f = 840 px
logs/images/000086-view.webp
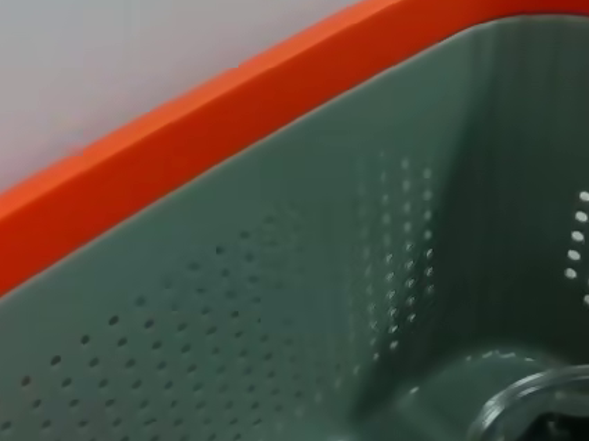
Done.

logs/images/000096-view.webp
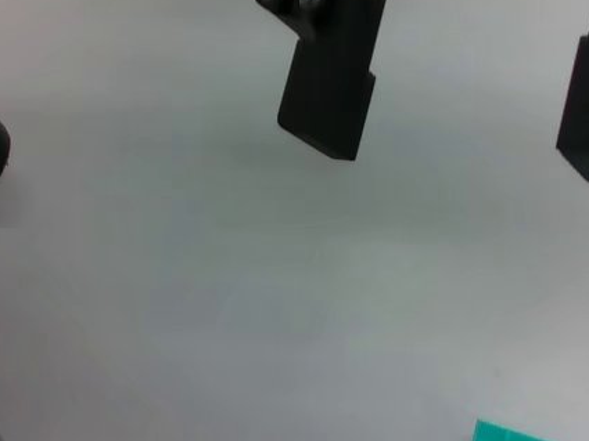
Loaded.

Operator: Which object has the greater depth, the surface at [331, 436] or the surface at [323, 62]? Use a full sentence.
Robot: Of the surface at [331, 436] and the surface at [323, 62], the camera is farther from the surface at [331, 436].
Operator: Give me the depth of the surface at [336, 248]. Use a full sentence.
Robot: The distance from the camera to the surface at [336, 248] is 26.4 centimetres.
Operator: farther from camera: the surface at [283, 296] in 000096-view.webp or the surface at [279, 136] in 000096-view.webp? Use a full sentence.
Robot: Of the two, the surface at [283, 296] in 000096-view.webp and the surface at [279, 136] in 000096-view.webp, the farther is the surface at [279, 136] in 000096-view.webp.
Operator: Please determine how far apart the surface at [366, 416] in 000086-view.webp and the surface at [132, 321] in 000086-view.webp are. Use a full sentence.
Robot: From the surface at [366, 416] in 000086-view.webp to the surface at [132, 321] in 000086-view.webp it is 15.4 centimetres.
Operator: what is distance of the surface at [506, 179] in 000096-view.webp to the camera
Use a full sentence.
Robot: The distance between the lens and the surface at [506, 179] in 000096-view.webp is 28.0 centimetres.
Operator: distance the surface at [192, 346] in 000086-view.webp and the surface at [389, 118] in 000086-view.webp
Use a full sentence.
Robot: The 3D distance between the surface at [192, 346] in 000086-view.webp and the surface at [389, 118] in 000086-view.webp comes to 10.2 centimetres.
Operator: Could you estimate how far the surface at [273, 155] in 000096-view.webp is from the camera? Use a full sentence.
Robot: The photo places the surface at [273, 155] in 000096-view.webp at a depth of 28.7 centimetres.
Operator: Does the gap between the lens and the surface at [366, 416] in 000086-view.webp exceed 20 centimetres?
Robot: yes
